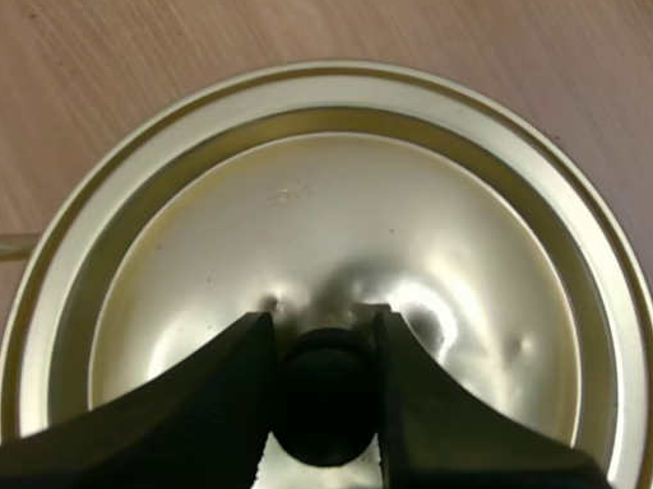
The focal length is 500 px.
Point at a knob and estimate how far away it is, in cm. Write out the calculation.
Pixel: (327, 400)
Edges: (325, 329), (325, 466)
Span in the image = 466 − 329 = 137 px
True span ≈ 3.0 cm
Depth = focal length × true span / span in the image = 500 × 3.0 / 137 = 10.9 cm
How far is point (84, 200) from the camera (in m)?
0.136
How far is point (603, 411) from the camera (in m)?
0.133
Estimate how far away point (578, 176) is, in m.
0.136
